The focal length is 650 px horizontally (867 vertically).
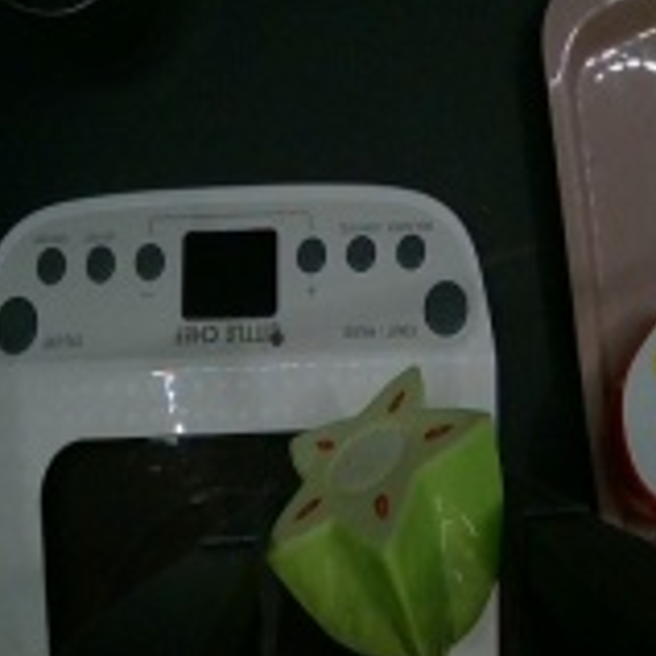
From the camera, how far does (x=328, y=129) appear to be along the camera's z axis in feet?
0.795

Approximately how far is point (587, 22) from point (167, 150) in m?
0.153

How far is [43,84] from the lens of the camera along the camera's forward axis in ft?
0.820

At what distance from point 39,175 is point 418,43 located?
0.474 ft

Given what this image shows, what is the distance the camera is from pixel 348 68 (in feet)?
0.796

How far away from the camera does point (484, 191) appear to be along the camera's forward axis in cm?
23.8

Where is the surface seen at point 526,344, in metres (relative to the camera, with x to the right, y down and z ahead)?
(0.073, 0.005, 0.235)

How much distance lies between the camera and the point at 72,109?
9.80 inches

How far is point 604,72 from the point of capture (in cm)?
23.2

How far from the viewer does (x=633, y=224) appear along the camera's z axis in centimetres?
22.9

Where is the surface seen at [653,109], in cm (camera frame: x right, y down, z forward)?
(11.7, -5.9, 23.1)

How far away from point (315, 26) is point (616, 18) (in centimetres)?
10.6

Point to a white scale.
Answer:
(224,290)

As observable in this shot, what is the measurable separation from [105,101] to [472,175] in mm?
136

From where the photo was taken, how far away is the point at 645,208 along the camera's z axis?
229 millimetres
